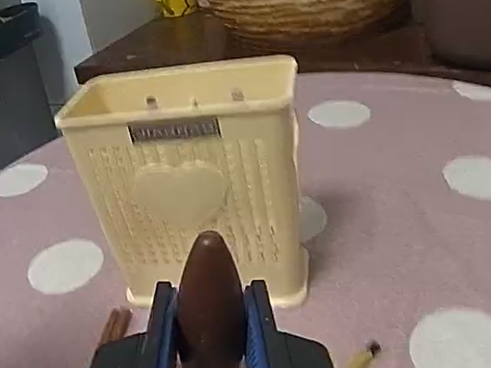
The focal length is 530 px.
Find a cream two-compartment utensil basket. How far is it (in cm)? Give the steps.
Position in the image: (177, 151)
Edges: (87, 191), (297, 179)
Span in the image = sqrt((297 - 87)**2 + (191 - 179)**2) = 210 px
Real span ~ 13.3 cm
Distance from the camera = focal length * real span / span in the image = 530 * 13.3 / 210 = 33.6 cm
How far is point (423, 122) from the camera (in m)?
0.55
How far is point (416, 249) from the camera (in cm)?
38.0
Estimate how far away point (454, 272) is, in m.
0.35
